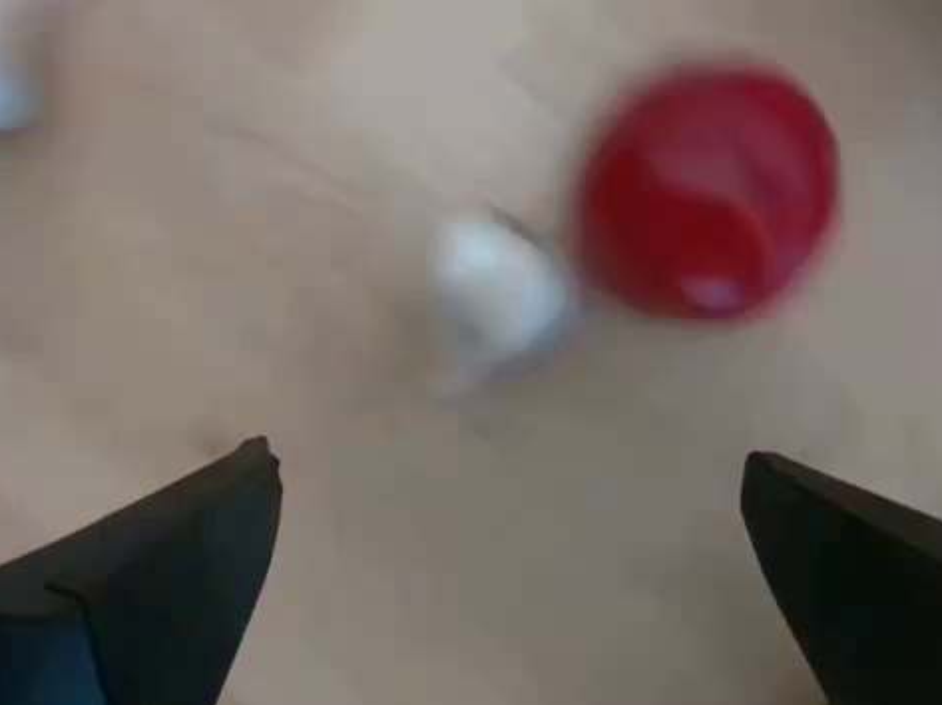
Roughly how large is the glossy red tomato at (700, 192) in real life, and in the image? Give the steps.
True size ≈ 6.2 cm
Opposite edges: (580, 192), (837, 192)
Size in the image = 837 − 580 = 257 px
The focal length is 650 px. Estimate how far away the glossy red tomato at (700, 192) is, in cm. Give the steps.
Depth = focal length × true size ÷ size in the image = 650 × 6.2 ÷ 257 = 15.7 cm
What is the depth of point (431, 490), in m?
0.228
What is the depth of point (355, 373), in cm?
22.3
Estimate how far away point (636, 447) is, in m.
0.219
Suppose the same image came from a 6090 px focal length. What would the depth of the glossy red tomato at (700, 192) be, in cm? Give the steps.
Depth = focal length × true size ÷ size in the image = 6090 × 6.2 ÷ 257 = 146.9 cm
